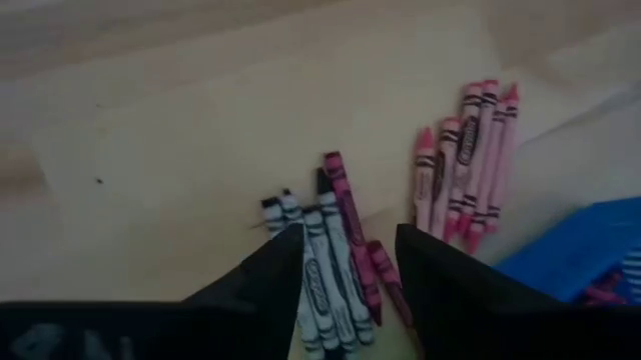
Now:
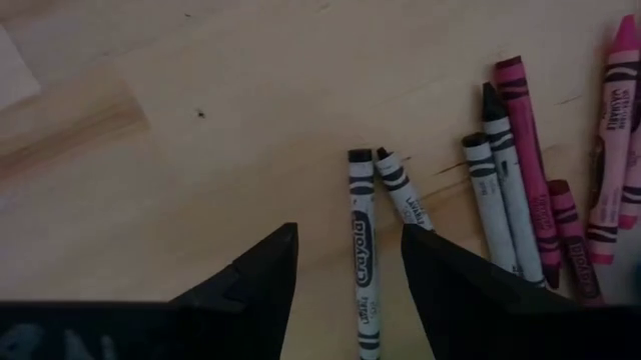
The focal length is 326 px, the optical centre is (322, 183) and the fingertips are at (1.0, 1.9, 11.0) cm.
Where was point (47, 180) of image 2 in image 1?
out of view
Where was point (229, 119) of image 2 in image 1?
[124, 186]
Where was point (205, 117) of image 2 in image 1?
[104, 183]
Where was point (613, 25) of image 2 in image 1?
[420, 132]
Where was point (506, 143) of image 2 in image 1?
[333, 212]
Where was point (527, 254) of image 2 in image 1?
[353, 298]
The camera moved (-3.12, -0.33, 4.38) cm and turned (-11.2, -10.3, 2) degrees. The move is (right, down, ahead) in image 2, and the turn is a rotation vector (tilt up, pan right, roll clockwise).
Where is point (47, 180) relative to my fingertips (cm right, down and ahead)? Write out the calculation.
Same point in image 1: out of view, so can't triangulate
Depth ≈ 11.0 cm
Right of the camera = (x − centre x) × depth ÷ focal length = (47 − 322) × 11.0 ÷ 326 = -9.3 cm
Down from the camera = (y − centre y) × depth ÷ focal length = (180 − 183) × 11.0 ÷ 326 = -0.1 cm
From the fingertips = (right, down, depth) − fingertips = (-9.3, -0.1, 11.0) − (1.0, 1.9, 11.0) = (-10.3, -2.0, 0.0) cm
Between the fingers? no
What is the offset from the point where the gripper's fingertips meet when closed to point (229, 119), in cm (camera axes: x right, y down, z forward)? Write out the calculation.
Same point in image 1: (124, 186)
Lens distortion: small, but there's too little parallax to triangulate reliably
Depth ≈ 11.2 cm
Right of the camera = (x − centre x) × depth ÷ focal length = (229 − 322) × 11.2 ÷ 326 = -3.2 cm
Down from the camera = (y − centre y) × depth ÷ focal length = (119 − 183) × 11.2 ÷ 326 = -2.2 cm
From the fingertips = (right, down, depth) − fingertips = (-3.2, -2.2, 11.2) − (1.0, 1.9, 11.0) = (-4.2, -4.1, 0.2) cm
Between the fingers? no
